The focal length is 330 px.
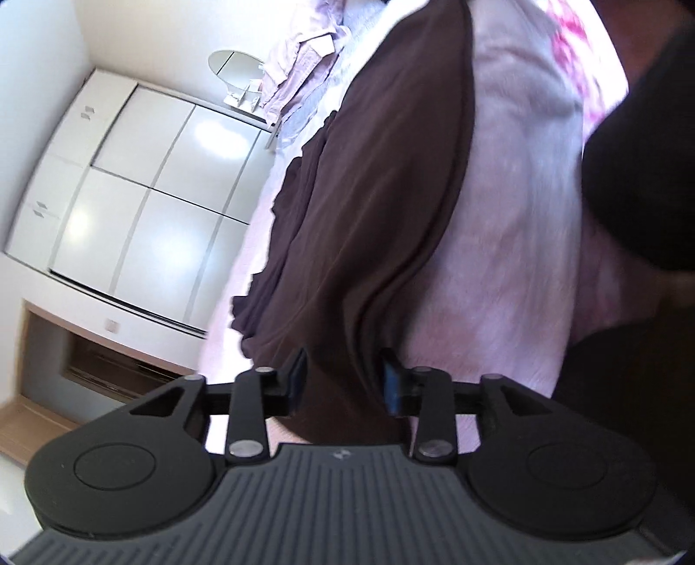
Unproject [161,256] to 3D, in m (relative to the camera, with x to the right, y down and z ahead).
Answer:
(-1.404, -0.163, 2.249)

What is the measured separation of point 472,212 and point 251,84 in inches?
90.77

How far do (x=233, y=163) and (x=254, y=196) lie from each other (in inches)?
12.92

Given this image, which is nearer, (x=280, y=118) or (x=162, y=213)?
(x=280, y=118)

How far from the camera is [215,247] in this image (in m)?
2.395

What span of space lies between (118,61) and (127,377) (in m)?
3.207

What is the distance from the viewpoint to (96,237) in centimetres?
204.8

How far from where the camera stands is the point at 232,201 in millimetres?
2417

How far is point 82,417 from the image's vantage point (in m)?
2.583

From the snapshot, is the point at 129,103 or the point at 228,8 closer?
the point at 228,8

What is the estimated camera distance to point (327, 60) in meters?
0.949

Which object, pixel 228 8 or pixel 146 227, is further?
pixel 146 227

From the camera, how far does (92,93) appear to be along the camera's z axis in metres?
1.878

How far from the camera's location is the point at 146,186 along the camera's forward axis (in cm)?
217.5

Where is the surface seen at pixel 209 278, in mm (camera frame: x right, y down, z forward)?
(-1036, 9, 2389)

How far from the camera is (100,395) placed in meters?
2.734

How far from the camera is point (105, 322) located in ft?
6.811

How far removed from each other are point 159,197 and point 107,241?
1.846 feet

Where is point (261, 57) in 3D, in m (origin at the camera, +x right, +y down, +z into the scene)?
(-0.522, -1.418, 1.701)

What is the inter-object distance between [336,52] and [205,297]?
2.035 meters

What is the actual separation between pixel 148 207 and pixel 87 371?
222.5cm
